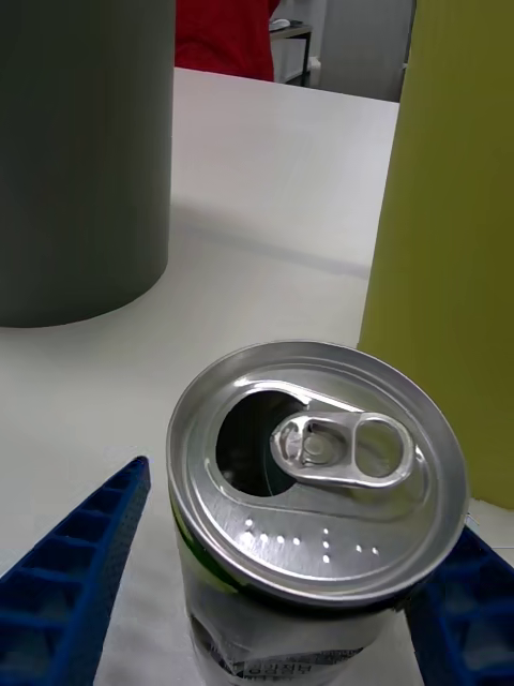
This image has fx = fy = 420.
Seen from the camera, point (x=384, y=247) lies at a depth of 6.7 inches.
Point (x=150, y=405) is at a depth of 8.3 inches.
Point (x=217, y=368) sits 3.4 inches from the camera.
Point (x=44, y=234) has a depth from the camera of 8.4 inches.
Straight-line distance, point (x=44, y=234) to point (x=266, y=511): 7.9 inches.
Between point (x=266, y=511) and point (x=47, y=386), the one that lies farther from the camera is point (x=47, y=386).
